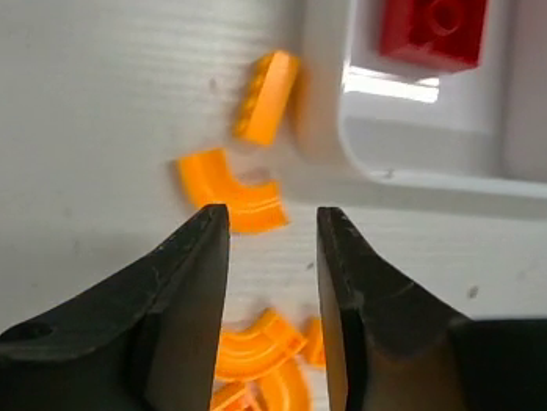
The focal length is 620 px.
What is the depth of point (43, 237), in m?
0.192
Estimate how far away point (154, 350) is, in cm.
7.2
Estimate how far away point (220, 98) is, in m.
0.212
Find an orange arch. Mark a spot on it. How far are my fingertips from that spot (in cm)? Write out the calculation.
Where the fingertips would meet: pixel (280, 220), depth: about 14.9 cm
Orange arch: pixel (209, 182), depth: about 20.2 cm
Forward = object depth - fingertip depth = 20.2 - 14.9 = 5.3 cm
Right of the fingertips: about -2.5 cm
Down from the fingertips: about -0.6 cm
Total distance = sqrt(forward^2 + right^2 + down^2) = sqrt(5.3^2 + (-2.5)^2 + (-0.6)^2) = 5.9 cm
